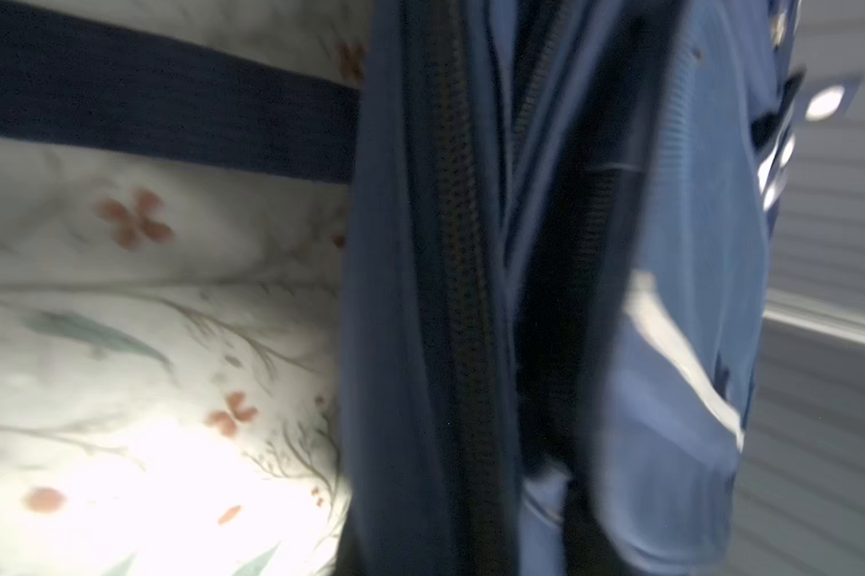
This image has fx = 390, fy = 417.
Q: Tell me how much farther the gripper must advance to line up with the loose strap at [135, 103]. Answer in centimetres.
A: about 3.7 cm
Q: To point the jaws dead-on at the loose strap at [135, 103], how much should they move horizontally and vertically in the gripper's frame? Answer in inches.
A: 3.1 in to the left, 3.3 in up
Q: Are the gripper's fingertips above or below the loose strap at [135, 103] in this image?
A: below
